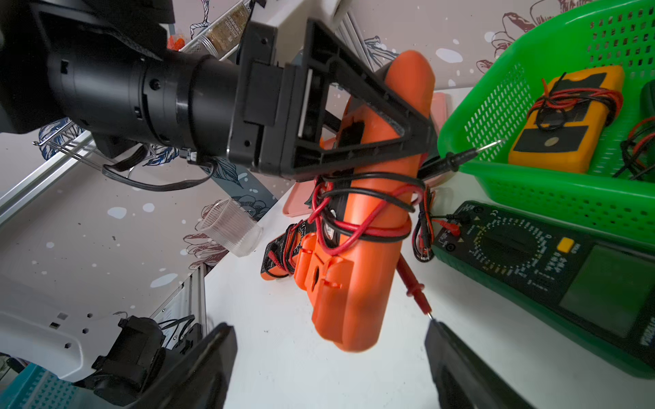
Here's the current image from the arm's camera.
Prompt: What's the depth of the yellow multimeter in this frame? Measure in centimeters. Number only.
Response: 24

Prompt: Can you tell which is nearer the fingertips, the black meter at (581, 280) or the green basket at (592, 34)?
Response: black meter

Prompt: Could you work out how far sideways the hand must move to line up with the yellow multimeter? Measure in centimeters. Number only. Count right as positive.
Response: +24

